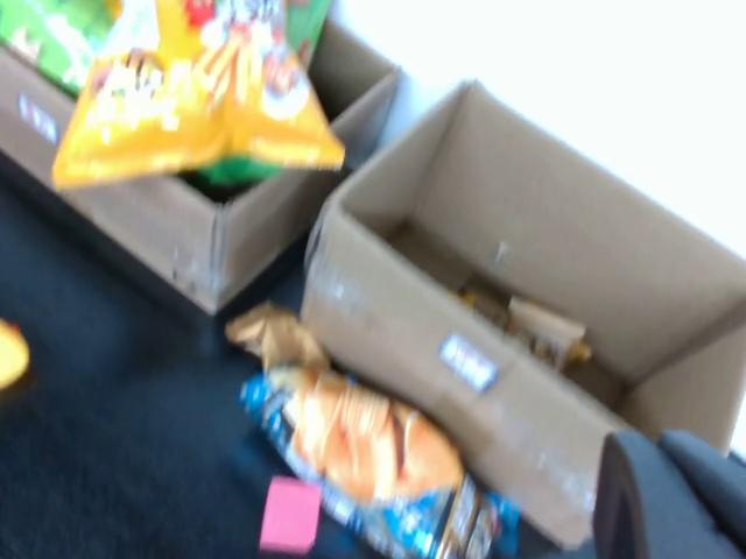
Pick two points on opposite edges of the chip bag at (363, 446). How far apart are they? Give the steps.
Physical span ~ 8.5 cm
Edge pixels: (322, 488), (406, 404)
Apparent span = sqrt((406 - 322)**2 + (488 - 404)**2) = 119 px
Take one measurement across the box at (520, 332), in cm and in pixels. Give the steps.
Physical span ~ 22.7 cm
Edge pixels: (443, 425), (638, 192)
Apparent span = sqrt((638 - 443)**2 + (425 - 192)**2) = 304 px
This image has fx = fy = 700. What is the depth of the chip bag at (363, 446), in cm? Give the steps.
Depth = focal length * physical span / apparent span = 700 * 8.5 / 119 = 50.0 cm
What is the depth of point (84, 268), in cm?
58.8
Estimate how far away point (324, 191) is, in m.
0.619
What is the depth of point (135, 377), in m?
0.555
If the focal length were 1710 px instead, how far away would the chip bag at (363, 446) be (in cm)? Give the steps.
Depth = focal length * physical span / apparent span = 1710 * 8.5 / 119 = 122.1 cm
